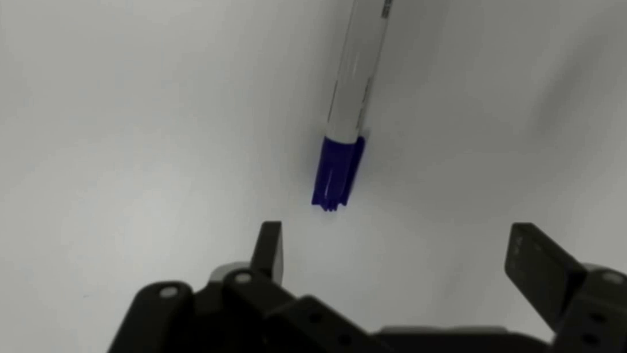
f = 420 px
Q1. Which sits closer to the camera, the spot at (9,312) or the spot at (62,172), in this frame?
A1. The spot at (62,172), by the look of it.

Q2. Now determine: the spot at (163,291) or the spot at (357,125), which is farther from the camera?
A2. My answer is the spot at (357,125).

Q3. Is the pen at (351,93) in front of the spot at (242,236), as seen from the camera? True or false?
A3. true

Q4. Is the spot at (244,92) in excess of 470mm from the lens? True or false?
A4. false

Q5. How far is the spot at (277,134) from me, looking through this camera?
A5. It's roughly 211mm from the lens.

